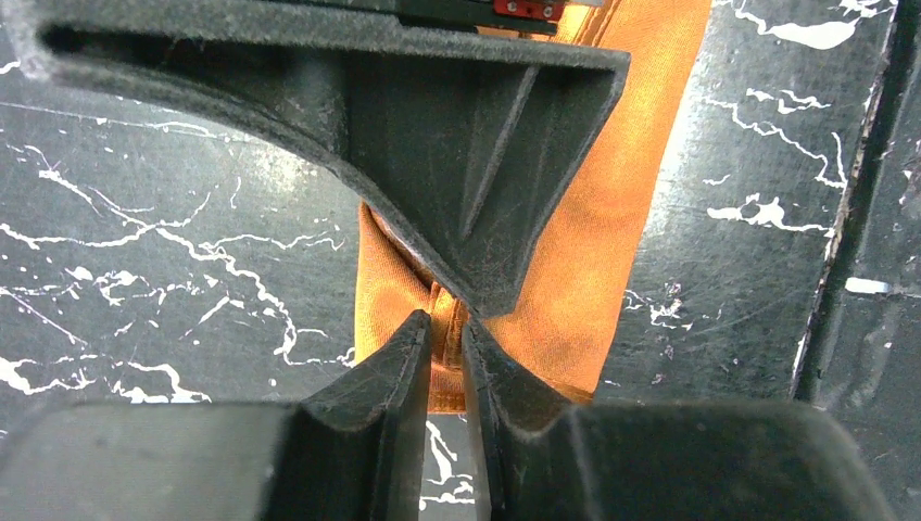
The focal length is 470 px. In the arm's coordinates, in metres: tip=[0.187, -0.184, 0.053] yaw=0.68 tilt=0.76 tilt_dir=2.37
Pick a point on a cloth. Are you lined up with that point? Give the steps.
Cloth: pixel (554, 333)
Spot straight below the gripper: (447, 314)
Error right in the picture ≈ 0.037 m
Error up in the picture ≈ -0.008 m
Picture right, in the arm's axes = (cos(yaw), sin(yaw)) = (cos(0.68), sin(0.68)) = (0.778, 0.629)
Picture up, in the arm's axes = (-sin(yaw), cos(yaw)) = (-0.629, 0.778)
Move = error right × picture right + error up × picture up = 0.037 × (0.778, 0.629) + (-0.008) × (-0.629, 0.778) = (0.034, 0.017) m
Target = tip + move = (0.187, -0.184) + (0.034, 0.017) = (0.221, -0.167) m
Length of the move = √(0.034² + 0.017²) = 0.038 m
Lined up (within 0.02 m)? 0.038 ≥ 0.02, so no
